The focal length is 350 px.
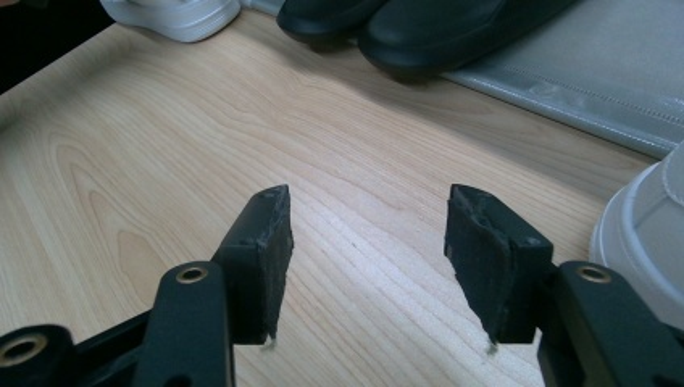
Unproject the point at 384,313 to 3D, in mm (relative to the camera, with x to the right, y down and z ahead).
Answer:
(22, 61, 176)

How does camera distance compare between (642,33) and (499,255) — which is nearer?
(499,255)

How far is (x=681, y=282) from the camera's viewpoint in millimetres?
115

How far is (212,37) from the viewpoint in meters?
0.373

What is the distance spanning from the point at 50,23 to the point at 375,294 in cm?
54.5

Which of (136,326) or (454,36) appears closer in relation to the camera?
(136,326)

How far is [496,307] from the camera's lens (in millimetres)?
77

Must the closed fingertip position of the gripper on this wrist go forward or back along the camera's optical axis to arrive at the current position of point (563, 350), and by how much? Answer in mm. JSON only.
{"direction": "back", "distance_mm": 46}

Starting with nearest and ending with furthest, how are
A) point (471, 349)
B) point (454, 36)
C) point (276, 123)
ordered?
point (471, 349)
point (454, 36)
point (276, 123)

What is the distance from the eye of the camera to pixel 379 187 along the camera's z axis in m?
0.220

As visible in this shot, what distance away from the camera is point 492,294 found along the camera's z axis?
0.078m

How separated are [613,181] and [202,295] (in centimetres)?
21.5

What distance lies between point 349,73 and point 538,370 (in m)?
0.237

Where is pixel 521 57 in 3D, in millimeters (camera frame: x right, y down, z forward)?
(130, -98, 251)

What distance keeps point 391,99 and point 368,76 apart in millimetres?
35

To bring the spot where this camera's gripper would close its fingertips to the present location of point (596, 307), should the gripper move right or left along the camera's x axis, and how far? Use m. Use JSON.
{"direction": "right", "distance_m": 0.035}

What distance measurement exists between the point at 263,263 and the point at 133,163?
0.268 m

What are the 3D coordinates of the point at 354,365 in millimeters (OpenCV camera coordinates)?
(6, 82, 166)

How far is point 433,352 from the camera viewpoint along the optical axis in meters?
0.162

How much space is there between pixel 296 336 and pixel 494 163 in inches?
5.94

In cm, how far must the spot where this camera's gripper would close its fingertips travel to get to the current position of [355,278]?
8.7

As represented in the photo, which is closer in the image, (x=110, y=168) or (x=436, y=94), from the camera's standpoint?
(x=436, y=94)

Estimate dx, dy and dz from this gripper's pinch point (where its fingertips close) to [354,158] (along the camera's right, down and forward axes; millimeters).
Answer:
(0, -30, 124)

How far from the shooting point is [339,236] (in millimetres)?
207

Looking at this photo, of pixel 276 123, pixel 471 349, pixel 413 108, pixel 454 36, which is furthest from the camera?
pixel 276 123

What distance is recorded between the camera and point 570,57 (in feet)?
0.799

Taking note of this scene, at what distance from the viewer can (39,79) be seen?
0.409 m
